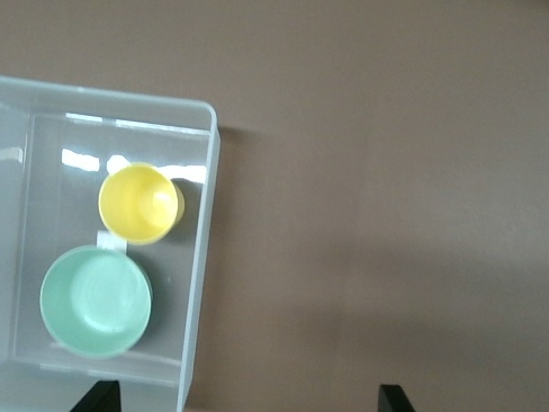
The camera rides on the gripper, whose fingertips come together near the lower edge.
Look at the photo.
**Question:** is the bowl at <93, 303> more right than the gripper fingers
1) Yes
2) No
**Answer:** 2

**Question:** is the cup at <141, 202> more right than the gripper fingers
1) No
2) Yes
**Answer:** 1

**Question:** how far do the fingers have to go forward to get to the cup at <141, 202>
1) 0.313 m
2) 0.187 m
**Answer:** 1

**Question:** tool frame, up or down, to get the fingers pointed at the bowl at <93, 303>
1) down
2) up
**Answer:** 1

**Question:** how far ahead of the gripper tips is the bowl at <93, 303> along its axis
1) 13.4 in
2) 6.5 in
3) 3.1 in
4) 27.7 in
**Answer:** 1

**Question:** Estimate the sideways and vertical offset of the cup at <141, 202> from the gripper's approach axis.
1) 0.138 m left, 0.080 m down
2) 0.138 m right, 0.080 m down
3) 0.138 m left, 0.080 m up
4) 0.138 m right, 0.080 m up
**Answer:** 3

